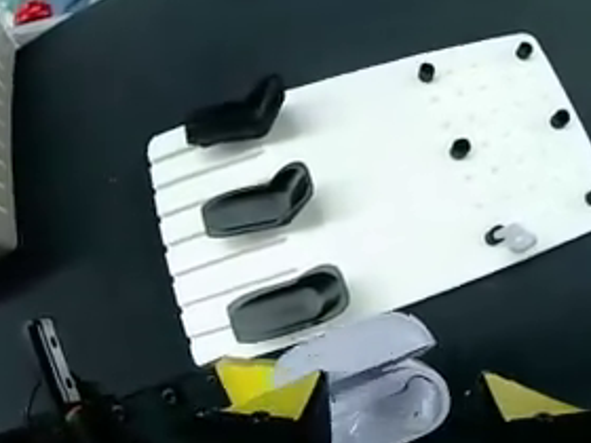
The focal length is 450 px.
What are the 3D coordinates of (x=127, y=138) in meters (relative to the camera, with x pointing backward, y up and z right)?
(-0.318, 0.061, -0.130)

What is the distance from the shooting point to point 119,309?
0.287 metres

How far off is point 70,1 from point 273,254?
539mm

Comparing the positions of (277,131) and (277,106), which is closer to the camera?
(277,106)

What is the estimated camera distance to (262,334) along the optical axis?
23.8 centimetres

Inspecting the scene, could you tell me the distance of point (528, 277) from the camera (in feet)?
0.833

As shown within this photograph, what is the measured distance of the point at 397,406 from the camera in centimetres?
12.5

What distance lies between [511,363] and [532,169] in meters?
0.130

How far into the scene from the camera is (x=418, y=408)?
0.408 ft

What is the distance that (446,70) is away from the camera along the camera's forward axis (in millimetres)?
286

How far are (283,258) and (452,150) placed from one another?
0.124 m

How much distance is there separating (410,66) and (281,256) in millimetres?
157

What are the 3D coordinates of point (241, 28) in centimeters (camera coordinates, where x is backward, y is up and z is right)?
(-32.8, 15.0, -4.8)

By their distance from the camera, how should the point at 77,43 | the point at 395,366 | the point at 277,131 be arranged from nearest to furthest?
the point at 395,366
the point at 277,131
the point at 77,43

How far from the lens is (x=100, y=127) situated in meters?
0.325

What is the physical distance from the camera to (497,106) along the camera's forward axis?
0.276m

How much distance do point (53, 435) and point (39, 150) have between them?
26.9 cm

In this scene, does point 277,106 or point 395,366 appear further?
point 277,106

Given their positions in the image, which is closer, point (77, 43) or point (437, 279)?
point (437, 279)

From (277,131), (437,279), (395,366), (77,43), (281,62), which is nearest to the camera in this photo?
(395,366)

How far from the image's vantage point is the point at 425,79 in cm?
28.2

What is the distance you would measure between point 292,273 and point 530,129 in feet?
0.613

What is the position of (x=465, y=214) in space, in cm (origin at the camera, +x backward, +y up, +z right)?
(-26.2, 0.4, 10.5)
